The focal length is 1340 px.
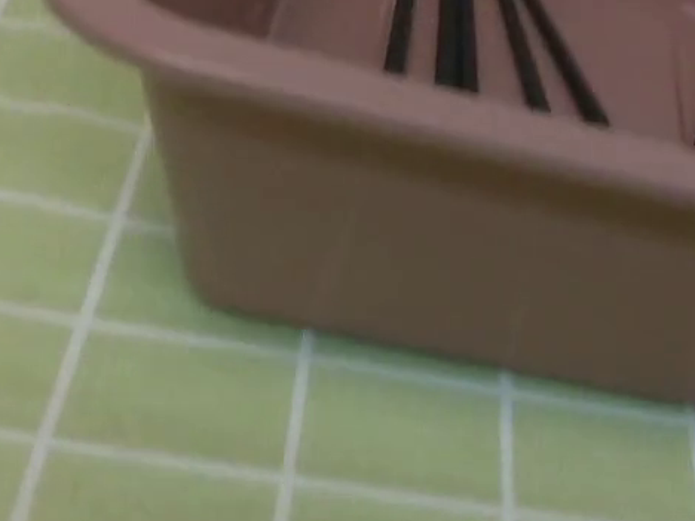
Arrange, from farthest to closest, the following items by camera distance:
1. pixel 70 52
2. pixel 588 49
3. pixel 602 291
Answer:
pixel 588 49, pixel 70 52, pixel 602 291

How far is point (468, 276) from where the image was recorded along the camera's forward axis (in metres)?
0.286

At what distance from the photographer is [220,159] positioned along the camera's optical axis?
0.267 m

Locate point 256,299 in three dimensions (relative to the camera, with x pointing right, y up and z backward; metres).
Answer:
(-0.020, -0.009, -0.307)

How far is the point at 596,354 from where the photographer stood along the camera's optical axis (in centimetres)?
30.3

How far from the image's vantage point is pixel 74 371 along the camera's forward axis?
11.60 inches

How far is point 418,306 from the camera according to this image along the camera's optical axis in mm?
298

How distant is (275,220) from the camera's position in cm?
28.1

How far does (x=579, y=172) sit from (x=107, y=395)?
0.370ft

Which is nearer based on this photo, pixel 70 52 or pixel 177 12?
pixel 177 12

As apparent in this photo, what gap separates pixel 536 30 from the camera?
0.453m

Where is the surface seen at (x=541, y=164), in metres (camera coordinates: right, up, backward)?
(0.035, 0.018, -0.241)

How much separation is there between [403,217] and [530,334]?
0.048 m

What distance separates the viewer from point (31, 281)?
0.314 meters

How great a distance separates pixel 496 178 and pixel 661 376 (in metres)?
0.079

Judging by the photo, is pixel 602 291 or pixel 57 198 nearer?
pixel 602 291

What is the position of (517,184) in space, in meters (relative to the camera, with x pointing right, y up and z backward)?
(0.032, 0.015, -0.257)

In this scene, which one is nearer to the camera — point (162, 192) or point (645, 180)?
point (645, 180)

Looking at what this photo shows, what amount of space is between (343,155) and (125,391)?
7.4 cm

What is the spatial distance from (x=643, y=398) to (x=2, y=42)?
0.197 m

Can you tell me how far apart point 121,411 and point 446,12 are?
0.674 feet

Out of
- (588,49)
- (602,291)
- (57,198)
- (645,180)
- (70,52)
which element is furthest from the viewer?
(588,49)

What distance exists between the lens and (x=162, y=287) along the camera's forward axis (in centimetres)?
32.0
